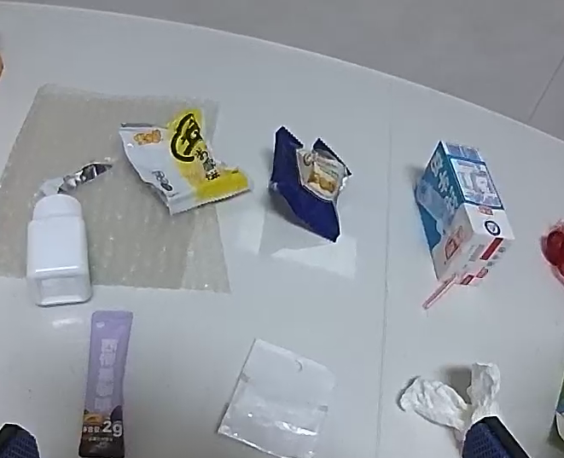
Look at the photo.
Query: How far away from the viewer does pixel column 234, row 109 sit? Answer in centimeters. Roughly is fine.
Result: It's about 52cm away.
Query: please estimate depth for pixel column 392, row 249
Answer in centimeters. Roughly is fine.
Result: 43cm or so.
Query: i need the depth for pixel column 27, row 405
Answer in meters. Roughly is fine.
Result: 0.28m, roughly.
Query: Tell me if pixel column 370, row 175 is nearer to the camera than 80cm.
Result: yes
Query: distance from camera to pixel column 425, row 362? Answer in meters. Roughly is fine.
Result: 0.36m.
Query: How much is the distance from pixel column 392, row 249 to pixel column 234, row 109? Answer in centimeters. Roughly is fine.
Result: About 21cm apart.
